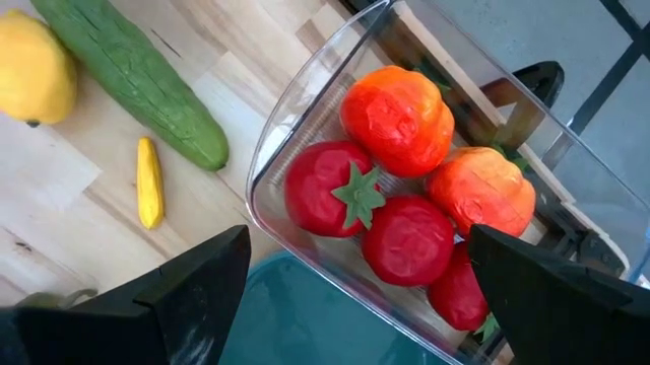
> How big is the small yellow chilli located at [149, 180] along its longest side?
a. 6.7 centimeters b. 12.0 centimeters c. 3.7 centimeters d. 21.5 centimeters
a
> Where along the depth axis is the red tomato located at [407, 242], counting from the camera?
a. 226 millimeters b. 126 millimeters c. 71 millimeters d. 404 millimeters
a
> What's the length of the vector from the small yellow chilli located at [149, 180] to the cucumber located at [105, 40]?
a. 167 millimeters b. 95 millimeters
b
